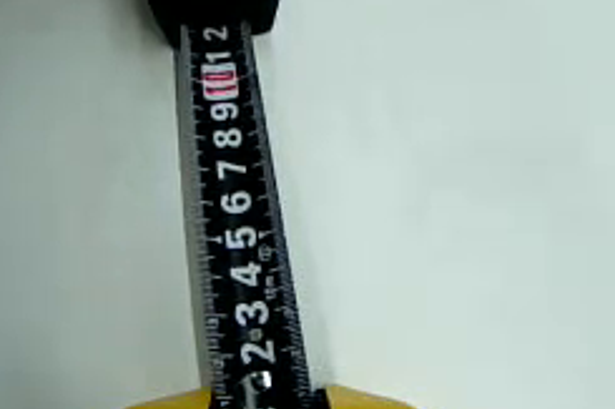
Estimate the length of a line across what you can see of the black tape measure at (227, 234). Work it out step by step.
Physical size ≈ 2.4 cm
Edge pixels: (191, 241), (282, 225)
Apparent size = √((282 - 191)² + (241 - 225)²) = 92 px
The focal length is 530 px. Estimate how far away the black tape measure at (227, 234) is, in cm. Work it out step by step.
Distance = focal length × physical size / apparent size = 530 × 2.4 / 92 = 13.8 cm
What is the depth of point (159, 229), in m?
0.147
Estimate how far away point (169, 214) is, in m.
0.149
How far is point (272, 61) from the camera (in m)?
0.174
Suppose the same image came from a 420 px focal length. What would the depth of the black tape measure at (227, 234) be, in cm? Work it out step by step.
Distance = focal length × physical size / apparent size = 420 × 2.4 / 92 = 11.0 cm
